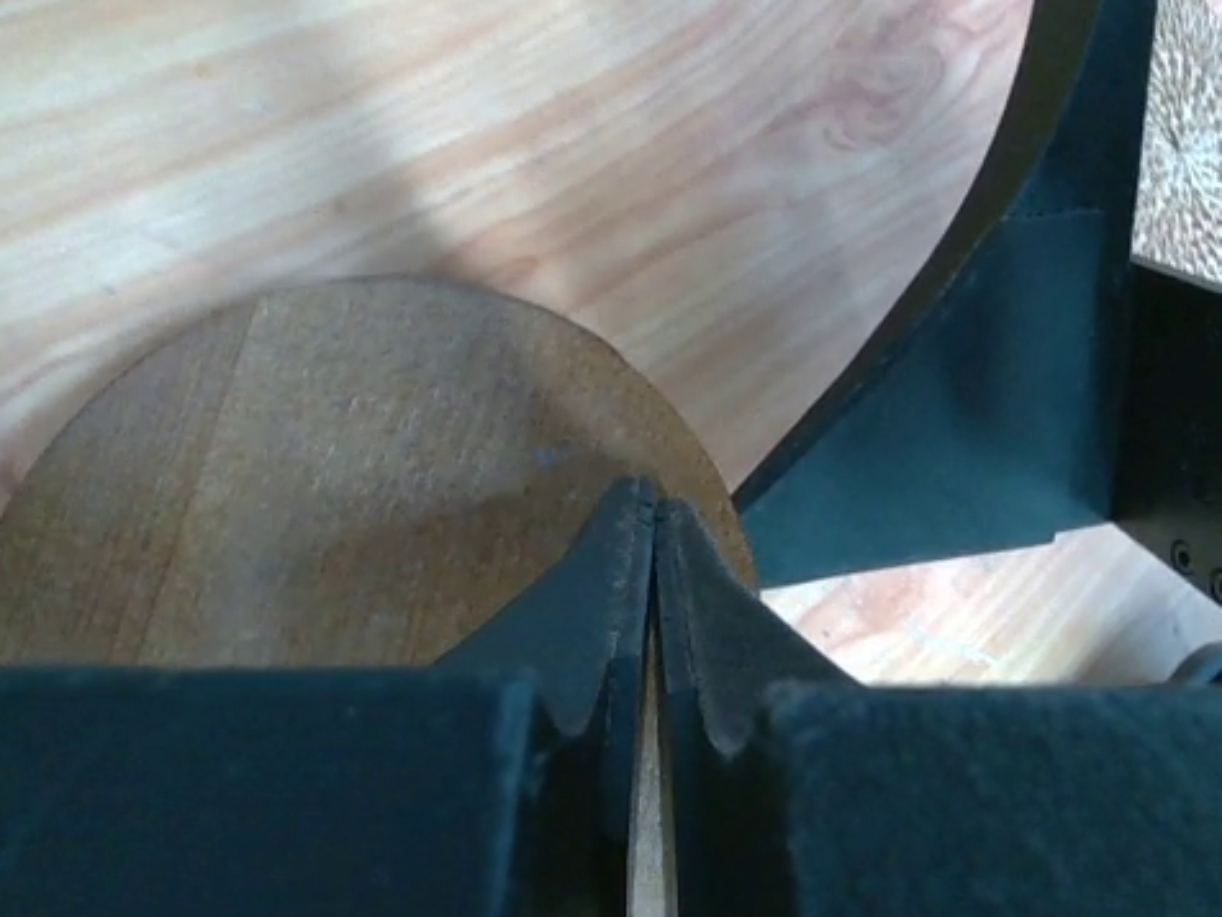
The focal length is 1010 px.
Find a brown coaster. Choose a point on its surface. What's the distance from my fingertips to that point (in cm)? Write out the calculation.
Where the fingertips would meet: pixel (647, 512), depth ≈ 14.9 cm
Brown coaster: pixel (329, 468), depth ≈ 13.9 cm
Forward = object depth − fingertip depth = 13.9 − 14.9 = -1.0 cm
Right of the fingertips ≈ -4.4 cm
Down from the fingertips ≈ -0.7 cm
Distance = √(forward² + right² + down²) = √((-1.0)² + (-4.4)² + (-0.7)²) = 4.6 cm
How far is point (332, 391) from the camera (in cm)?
14.1
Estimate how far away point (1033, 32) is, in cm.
16.8
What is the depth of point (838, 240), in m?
0.22
